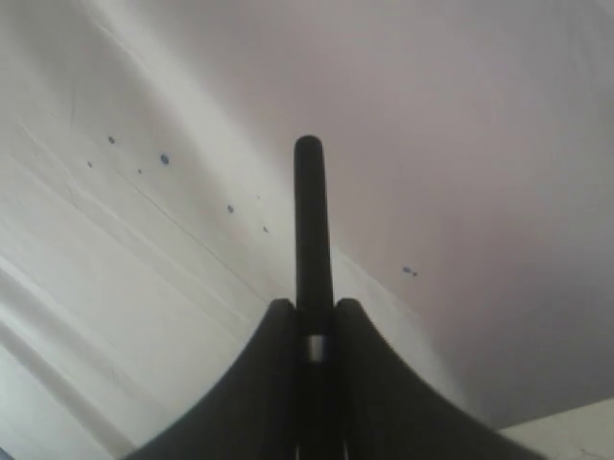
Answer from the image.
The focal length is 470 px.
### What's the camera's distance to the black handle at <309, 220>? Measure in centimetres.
12.4

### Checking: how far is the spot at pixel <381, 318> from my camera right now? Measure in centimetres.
44.7

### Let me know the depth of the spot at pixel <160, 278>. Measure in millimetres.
602

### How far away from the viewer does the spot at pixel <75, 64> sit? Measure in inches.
17.9

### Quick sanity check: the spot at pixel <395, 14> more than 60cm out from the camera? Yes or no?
No.

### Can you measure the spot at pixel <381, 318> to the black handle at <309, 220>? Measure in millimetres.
345

